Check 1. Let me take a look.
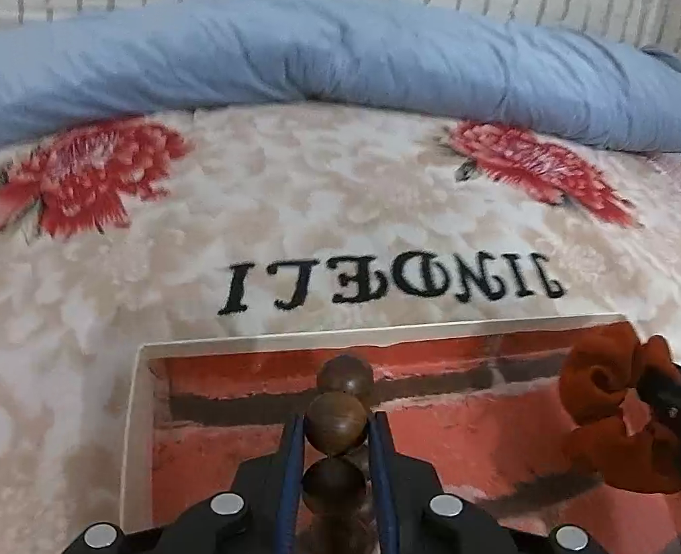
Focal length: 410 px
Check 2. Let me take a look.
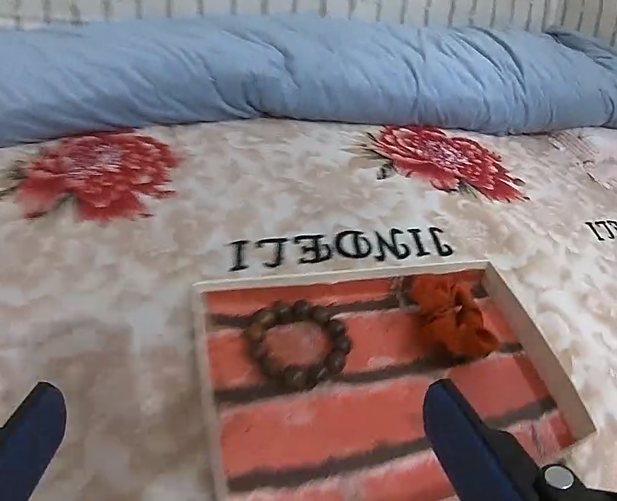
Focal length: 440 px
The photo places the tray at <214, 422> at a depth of 29.3 centimetres.
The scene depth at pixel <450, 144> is 79.4 centimetres.
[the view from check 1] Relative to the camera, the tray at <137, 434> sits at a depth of 16.6 centimetres.
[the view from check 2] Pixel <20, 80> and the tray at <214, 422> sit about 68.2 centimetres from each other.
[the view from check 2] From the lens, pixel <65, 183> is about 54.2 centimetres away.
